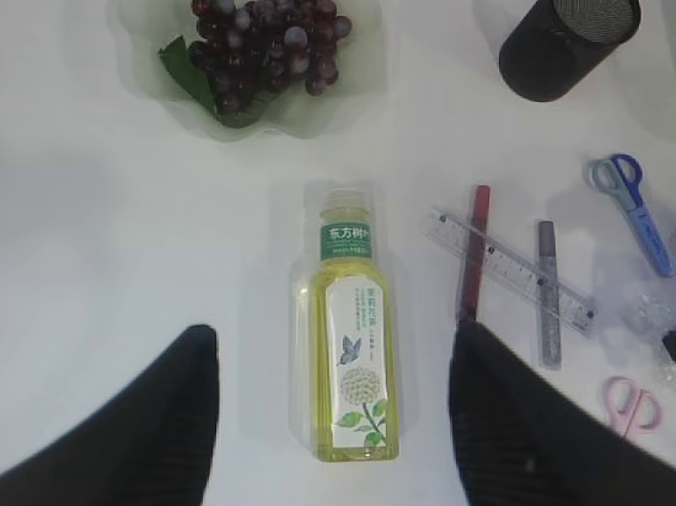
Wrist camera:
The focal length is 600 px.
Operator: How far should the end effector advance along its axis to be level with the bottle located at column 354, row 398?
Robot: 246 millimetres
